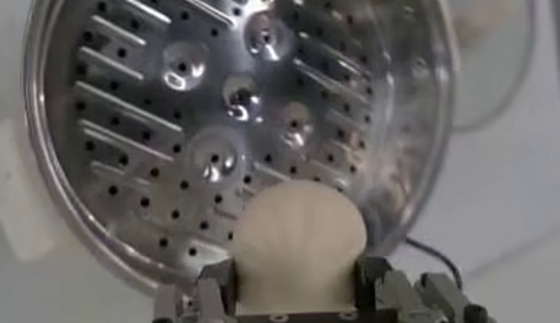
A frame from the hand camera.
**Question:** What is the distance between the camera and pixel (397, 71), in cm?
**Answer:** around 41.6 centimeters

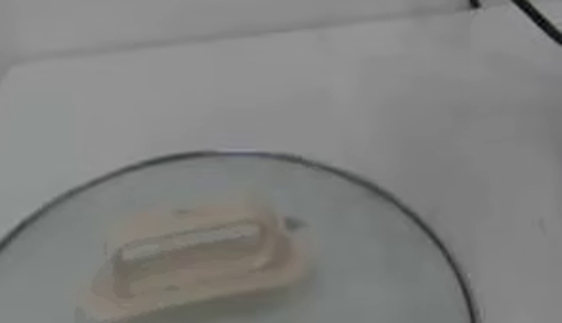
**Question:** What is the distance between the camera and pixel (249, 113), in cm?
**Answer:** around 49.5 centimeters

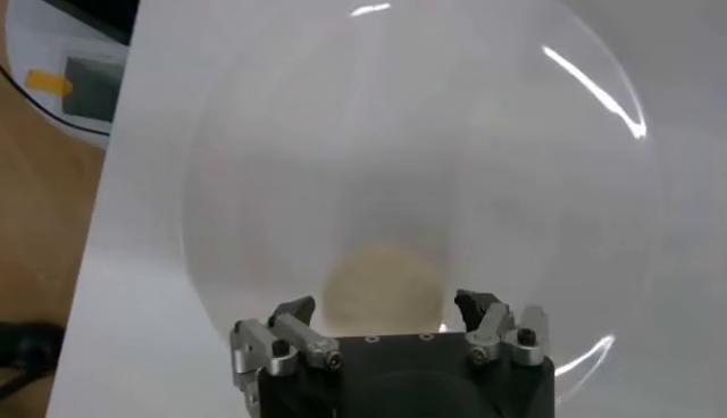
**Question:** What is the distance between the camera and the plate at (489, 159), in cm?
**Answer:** around 26.6 centimeters

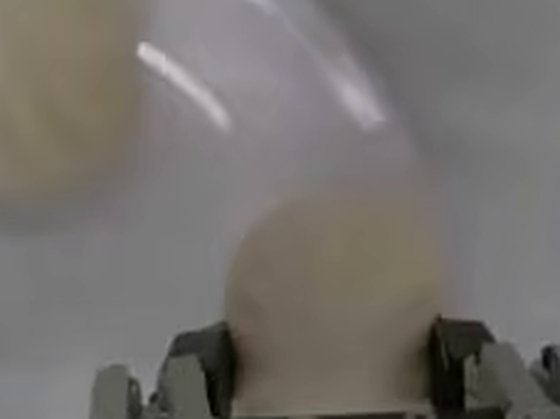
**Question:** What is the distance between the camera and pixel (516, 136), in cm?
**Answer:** around 31.2 centimeters

